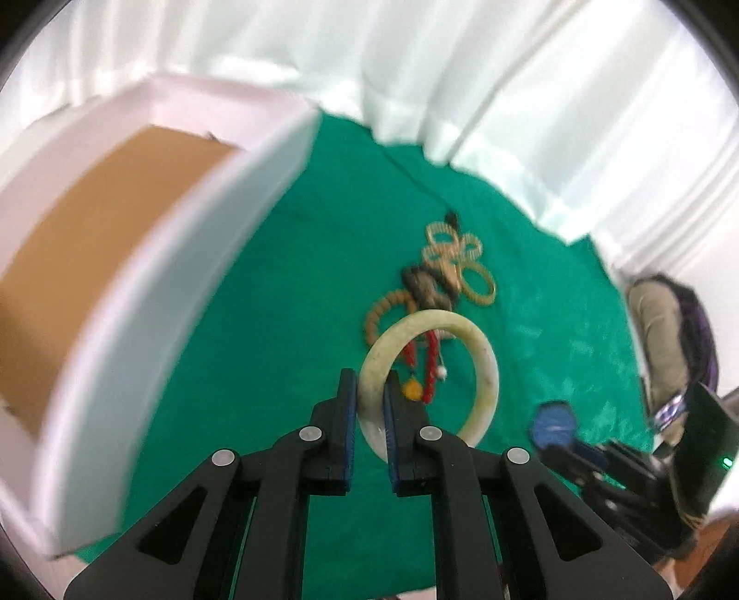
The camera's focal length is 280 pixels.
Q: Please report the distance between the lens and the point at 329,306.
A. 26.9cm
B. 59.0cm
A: A. 26.9cm
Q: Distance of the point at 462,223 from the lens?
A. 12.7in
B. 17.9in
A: B. 17.9in
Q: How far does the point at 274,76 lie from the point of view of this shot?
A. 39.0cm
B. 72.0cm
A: A. 39.0cm
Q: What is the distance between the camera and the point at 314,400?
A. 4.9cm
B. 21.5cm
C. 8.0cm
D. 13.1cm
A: B. 21.5cm
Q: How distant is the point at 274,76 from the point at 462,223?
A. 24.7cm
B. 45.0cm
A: B. 45.0cm
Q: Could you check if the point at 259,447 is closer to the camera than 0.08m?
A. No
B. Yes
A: A. No
